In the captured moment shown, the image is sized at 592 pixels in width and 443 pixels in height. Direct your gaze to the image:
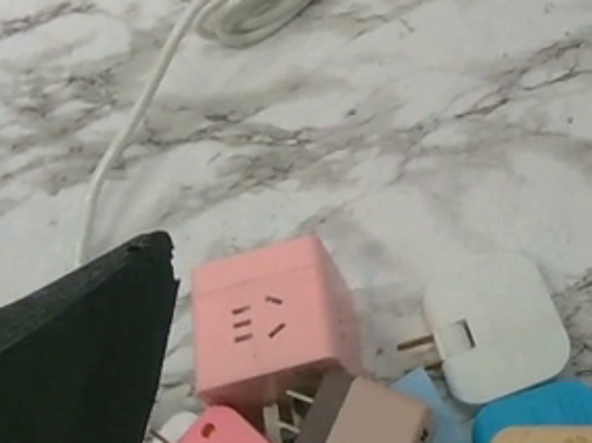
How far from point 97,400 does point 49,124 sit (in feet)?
1.439

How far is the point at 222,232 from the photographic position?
45.6 centimetres

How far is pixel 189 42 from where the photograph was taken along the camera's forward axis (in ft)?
1.776

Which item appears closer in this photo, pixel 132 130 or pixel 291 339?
pixel 291 339

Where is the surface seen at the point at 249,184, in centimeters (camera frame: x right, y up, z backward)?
(-2.4, 2.1, -46.7)

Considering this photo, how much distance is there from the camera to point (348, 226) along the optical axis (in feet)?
1.419

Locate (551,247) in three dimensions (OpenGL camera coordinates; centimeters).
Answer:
(12.4, -1.3, -38.9)

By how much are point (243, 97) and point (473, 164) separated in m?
0.152

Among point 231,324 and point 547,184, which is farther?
point 547,184

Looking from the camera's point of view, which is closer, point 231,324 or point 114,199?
point 231,324

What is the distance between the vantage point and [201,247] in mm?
455

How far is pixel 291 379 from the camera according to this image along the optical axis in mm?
342

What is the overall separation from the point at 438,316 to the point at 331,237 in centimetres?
7.8

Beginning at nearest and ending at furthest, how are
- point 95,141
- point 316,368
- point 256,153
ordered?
point 316,368 < point 256,153 < point 95,141

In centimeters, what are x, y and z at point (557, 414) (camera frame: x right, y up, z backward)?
(10.7, -8.0, -33.1)

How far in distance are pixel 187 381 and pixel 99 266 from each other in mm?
292

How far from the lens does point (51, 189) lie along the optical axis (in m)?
0.511

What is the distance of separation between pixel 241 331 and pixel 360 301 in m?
0.078

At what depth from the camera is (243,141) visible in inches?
19.07

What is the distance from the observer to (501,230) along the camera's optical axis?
15.85 inches

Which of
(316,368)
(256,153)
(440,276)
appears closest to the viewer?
(316,368)

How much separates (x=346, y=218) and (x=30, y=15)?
30.5 cm

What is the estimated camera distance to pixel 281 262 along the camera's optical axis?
363 mm
